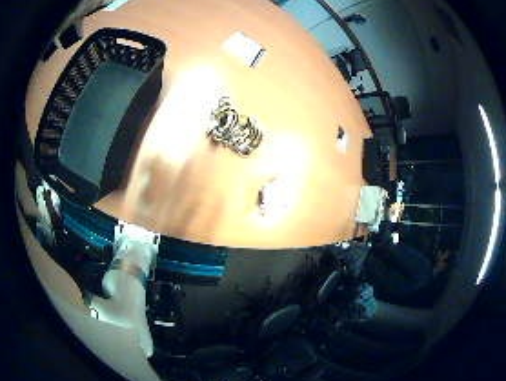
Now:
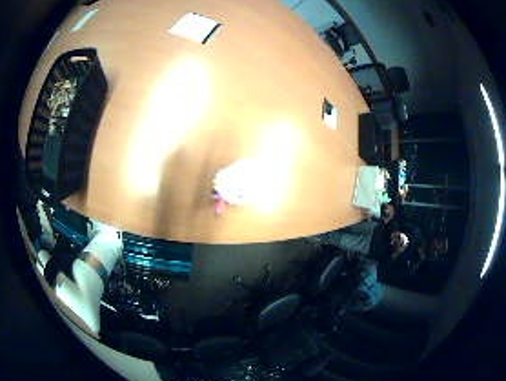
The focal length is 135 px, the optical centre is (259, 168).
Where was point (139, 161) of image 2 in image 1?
[191, 168]
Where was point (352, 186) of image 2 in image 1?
[355, 203]
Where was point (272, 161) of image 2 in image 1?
[298, 178]
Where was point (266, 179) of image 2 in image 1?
[293, 193]
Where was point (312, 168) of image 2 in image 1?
[326, 186]
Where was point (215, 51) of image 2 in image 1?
[259, 76]
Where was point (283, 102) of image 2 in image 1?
[308, 128]
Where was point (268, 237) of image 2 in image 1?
[289, 245]
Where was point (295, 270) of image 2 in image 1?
[293, 284]
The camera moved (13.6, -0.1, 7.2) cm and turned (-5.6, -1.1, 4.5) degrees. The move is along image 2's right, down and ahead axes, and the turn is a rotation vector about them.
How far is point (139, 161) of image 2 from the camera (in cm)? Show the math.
Match in image 1: (191, 168)
Lens distortion: too large to triangulate
Depth by eye ~ 28.1 cm
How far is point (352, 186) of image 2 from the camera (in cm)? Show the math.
Match in image 1: (355, 203)
Lens distortion: too large to triangulate
Depth by eye ~ 92.5 cm
